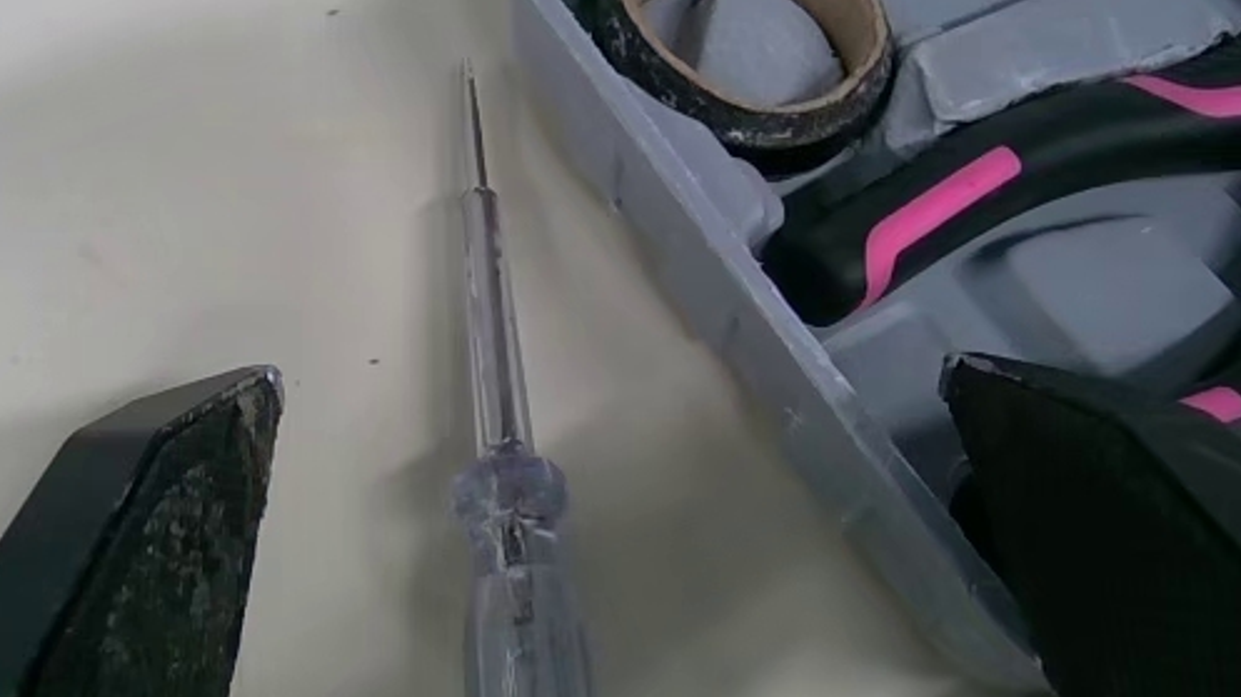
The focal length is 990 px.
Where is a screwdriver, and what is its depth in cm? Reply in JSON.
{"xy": [530, 690], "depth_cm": 9.7}
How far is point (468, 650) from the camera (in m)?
0.102
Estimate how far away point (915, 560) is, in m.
0.099
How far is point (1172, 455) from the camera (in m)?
0.070
